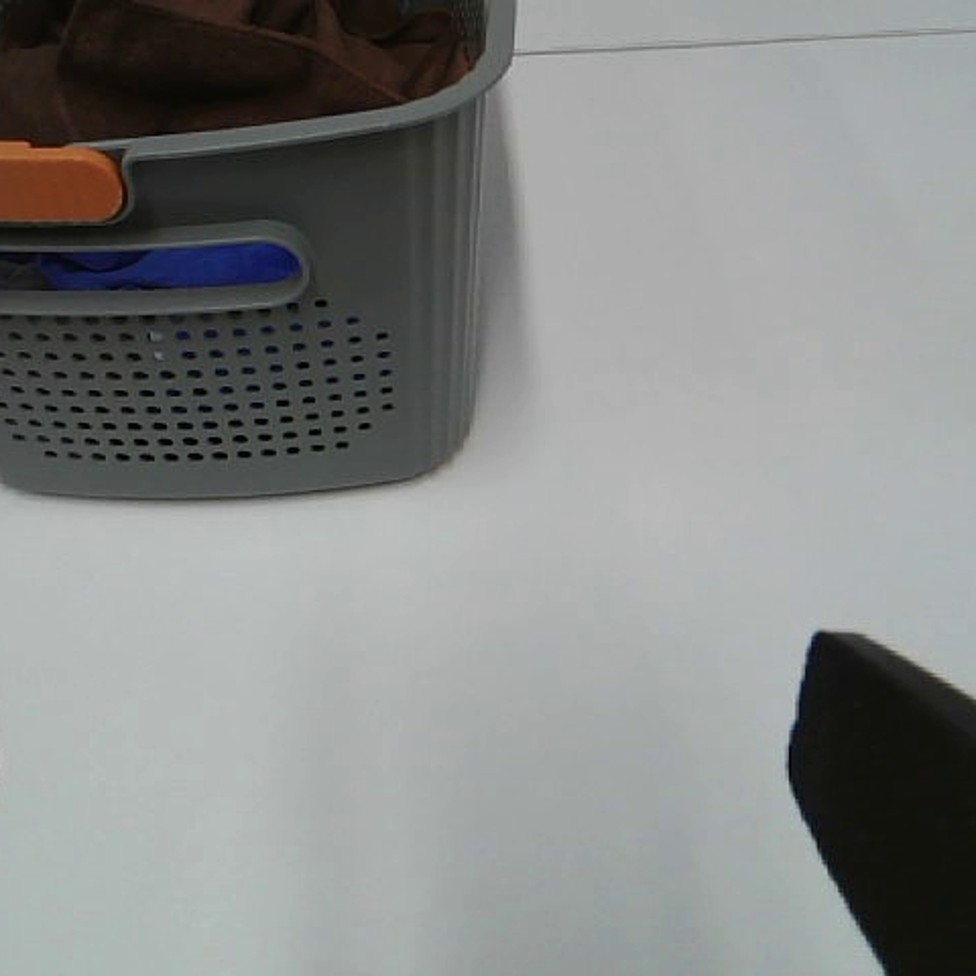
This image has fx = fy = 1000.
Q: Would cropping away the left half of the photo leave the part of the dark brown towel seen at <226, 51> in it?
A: No
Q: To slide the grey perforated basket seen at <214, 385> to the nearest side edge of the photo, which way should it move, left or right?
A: Left
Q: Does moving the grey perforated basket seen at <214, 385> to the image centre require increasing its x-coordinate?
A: Yes
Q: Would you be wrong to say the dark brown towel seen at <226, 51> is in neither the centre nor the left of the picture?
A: Yes
